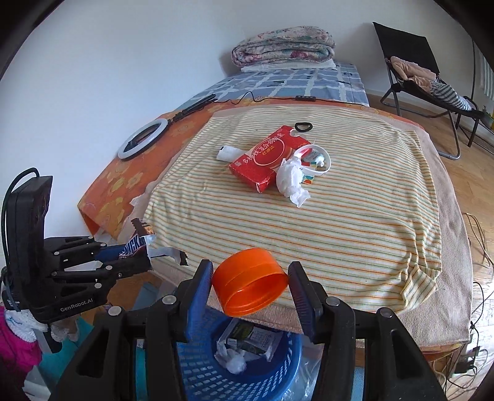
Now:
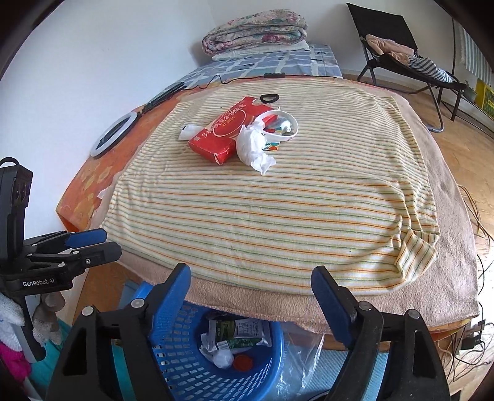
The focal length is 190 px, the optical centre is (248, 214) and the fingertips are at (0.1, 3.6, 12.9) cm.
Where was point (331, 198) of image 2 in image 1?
[355, 234]
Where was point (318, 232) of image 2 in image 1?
[342, 263]
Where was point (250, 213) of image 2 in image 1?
[286, 242]
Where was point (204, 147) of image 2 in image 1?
[246, 174]
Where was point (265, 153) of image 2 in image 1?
[302, 188]
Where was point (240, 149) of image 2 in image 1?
[281, 182]
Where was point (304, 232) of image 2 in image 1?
[331, 262]
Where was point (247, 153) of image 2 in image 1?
[287, 187]
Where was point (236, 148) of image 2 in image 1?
[276, 180]
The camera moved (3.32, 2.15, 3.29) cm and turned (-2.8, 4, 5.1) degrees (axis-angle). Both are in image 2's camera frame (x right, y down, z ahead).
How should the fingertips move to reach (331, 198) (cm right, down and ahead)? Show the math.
Same point in image 1: (355, 234)
Lens distortion: too large to triangulate
Depth by eye ≈ 20.0 cm
Right of the camera ≈ 9.3 cm
Down from the camera ≈ -1.8 cm
From the fingertips = (right, down, depth) - fingertips = (9.3, -1.8, 20.0) - (0.1, 3.6, 12.9) = (9.2, -5.4, 7.1) cm
Between the fingers? no
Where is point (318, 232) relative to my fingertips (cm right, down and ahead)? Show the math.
Same point in image 1: (342, 263)
Lens distortion: too large to triangulate
Depth by eye ≈ 18.5 cm
Right of the camera ≈ 7.2 cm
Down from the camera ≈ 1.9 cm
From the fingertips = (right, down, depth) - fingertips = (7.2, 1.9, 18.5) - (0.1, 3.6, 12.9) = (7.1, -1.7, 5.6) cm
Between the fingers? no
